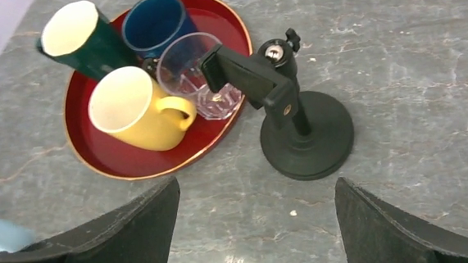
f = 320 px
Input: What lateral offset do the fingertips have to make up to be aligned with the blue cup @ 159,19, in millimetres?
Output: left by 139 mm
Input: For the next grasp on the phone stand @ 306,131, shift left or shift right?
Output: right
Input: Estimate the camera's range to the phone stand @ 306,131. Use millimetres.
Output: about 367 mm
Input: Tell me whether the jaws would still fall short of the blue cup @ 159,19 once pushed 200 mm along their axis. Return a boolean.
Output: true
